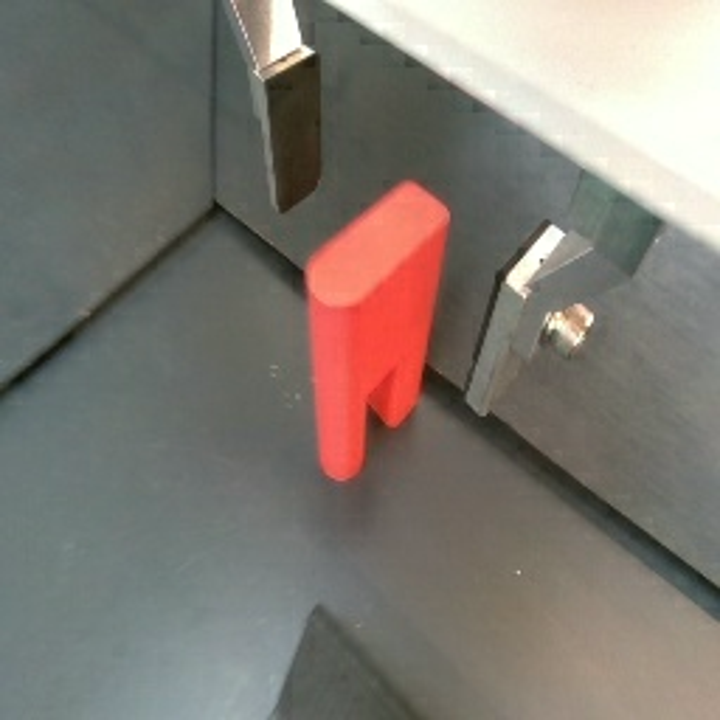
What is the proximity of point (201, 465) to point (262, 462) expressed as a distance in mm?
33

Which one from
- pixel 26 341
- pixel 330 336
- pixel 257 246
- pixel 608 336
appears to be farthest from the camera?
pixel 257 246

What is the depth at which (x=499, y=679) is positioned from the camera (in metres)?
0.19

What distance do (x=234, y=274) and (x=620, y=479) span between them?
24.4 centimetres

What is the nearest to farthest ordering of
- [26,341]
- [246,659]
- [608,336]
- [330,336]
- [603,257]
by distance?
[603,257], [330,336], [246,659], [608,336], [26,341]

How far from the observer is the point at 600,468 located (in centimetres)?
21.5

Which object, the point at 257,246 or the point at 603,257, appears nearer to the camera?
the point at 603,257

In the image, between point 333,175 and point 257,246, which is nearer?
point 333,175

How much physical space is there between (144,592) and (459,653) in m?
0.14

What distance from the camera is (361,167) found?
271 mm

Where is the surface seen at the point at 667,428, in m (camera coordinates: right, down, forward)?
(0.148, 0.023, 0.203)

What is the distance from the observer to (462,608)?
0.660ft

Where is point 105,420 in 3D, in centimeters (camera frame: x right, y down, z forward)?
(-13.8, 2.4, 24.6)

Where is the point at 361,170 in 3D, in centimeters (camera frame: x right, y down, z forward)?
(0.6, -8.9, 27.1)

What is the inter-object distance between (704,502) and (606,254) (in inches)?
6.38

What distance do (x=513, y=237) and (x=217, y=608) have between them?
7.93 inches

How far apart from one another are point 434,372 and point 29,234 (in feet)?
0.80

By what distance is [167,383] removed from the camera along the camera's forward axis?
0.26 metres

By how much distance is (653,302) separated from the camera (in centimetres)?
20.6

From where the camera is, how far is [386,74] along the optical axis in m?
0.26

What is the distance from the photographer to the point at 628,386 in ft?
0.69

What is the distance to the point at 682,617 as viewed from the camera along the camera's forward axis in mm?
201

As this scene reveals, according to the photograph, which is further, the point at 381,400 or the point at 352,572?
the point at 381,400
